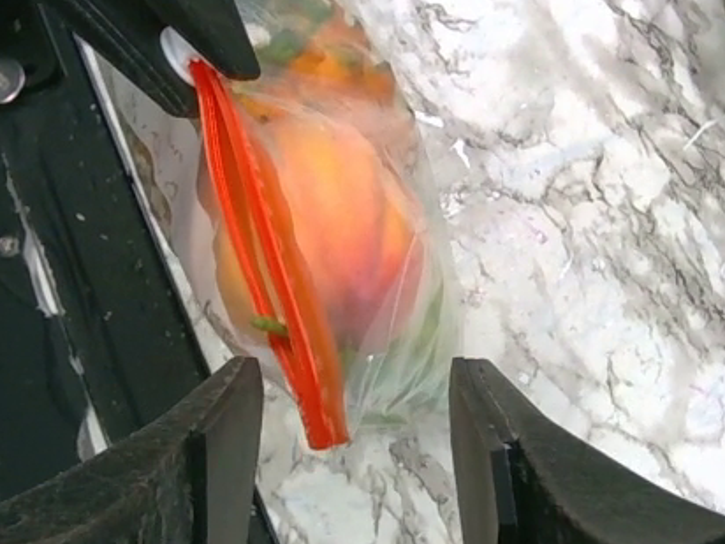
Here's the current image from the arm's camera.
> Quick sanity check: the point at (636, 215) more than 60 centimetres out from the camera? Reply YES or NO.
NO
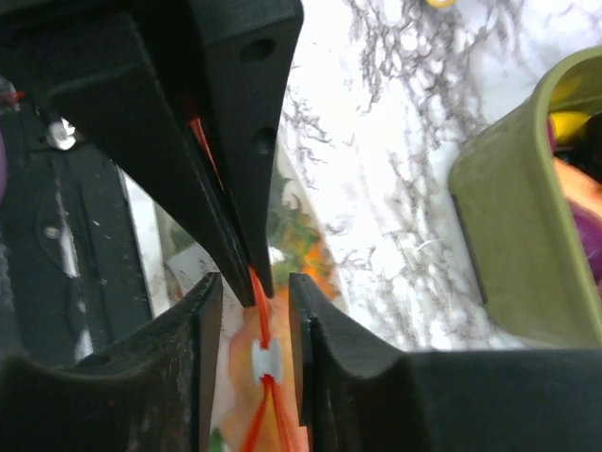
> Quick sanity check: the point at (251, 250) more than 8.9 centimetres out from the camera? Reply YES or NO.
YES
